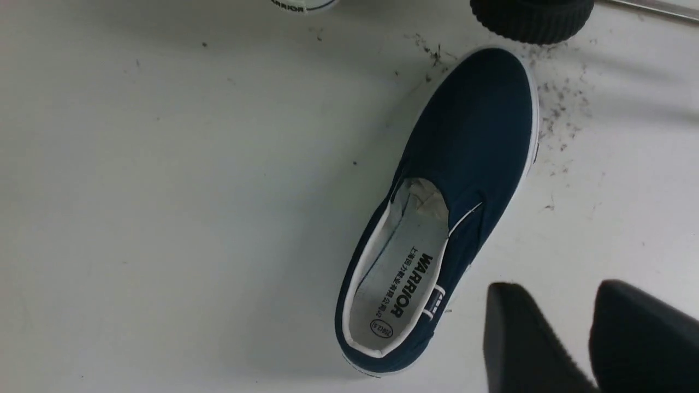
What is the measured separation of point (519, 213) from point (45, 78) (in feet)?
1.472

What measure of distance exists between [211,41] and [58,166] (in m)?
0.177

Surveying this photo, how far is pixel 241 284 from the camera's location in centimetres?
39.6

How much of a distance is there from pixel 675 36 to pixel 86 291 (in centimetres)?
55.2

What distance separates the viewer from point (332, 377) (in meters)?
0.372

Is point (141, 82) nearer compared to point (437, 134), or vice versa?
point (437, 134)

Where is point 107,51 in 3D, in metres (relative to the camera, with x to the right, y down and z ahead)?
(-0.239, -0.146, 0.473)

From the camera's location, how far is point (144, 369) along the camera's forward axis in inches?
14.97

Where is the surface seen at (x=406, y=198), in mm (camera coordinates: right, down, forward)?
(36, -6, 382)

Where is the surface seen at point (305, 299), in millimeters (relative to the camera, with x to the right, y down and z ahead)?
(-43, 74, 390)

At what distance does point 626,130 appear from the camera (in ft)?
1.380

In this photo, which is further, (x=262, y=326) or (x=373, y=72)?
(x=373, y=72)

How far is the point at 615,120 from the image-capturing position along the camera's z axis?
1.390 ft

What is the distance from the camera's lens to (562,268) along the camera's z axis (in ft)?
1.276

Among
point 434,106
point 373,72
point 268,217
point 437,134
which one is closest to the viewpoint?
point 437,134

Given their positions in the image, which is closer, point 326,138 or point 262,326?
point 262,326

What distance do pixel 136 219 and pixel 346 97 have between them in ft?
0.682

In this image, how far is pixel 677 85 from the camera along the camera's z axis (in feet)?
1.414

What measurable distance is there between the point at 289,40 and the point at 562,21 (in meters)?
0.242

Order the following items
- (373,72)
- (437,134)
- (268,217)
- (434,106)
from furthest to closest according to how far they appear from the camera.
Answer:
(373,72) → (268,217) → (434,106) → (437,134)

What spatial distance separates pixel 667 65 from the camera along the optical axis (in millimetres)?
437

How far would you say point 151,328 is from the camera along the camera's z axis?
0.390 meters

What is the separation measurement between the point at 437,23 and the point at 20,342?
44.5 cm
